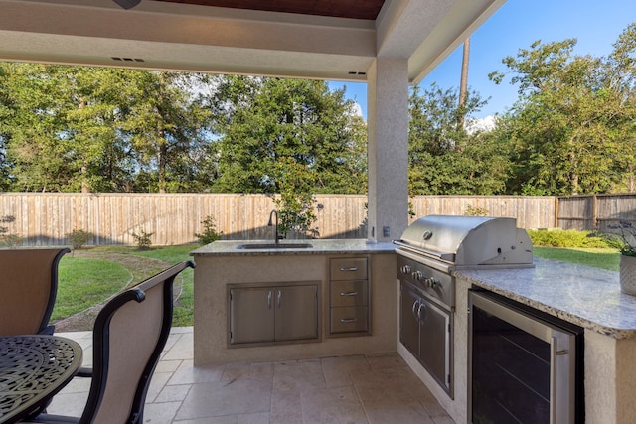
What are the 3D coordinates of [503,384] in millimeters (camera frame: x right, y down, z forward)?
(796, 743, 1259)

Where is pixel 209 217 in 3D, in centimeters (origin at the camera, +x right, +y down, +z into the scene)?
(-225, 12, 605)

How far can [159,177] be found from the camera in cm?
788

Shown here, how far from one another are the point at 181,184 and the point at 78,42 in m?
5.75

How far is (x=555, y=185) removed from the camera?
137 inches

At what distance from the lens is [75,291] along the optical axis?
3.84 metres

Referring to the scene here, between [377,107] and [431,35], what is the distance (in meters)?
0.80

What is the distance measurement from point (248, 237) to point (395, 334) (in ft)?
13.8

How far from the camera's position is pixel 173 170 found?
26.3ft

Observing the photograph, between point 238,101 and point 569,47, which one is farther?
point 238,101

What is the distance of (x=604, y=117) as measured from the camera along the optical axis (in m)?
2.00

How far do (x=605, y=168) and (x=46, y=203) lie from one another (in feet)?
25.9

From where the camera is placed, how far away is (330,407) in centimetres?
180

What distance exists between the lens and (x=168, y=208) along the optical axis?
5973 millimetres

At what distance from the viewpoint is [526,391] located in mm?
1126

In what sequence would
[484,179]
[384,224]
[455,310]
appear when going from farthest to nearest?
[484,179]
[384,224]
[455,310]

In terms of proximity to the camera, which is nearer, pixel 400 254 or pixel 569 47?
pixel 400 254

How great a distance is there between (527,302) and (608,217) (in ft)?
3.96

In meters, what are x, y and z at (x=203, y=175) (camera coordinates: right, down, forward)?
(-3.18, -1.02, 8.12)

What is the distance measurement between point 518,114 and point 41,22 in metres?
5.96

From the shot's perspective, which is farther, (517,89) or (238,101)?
(238,101)

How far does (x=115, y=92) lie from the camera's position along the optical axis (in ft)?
24.9

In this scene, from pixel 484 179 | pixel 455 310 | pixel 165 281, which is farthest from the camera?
pixel 484 179
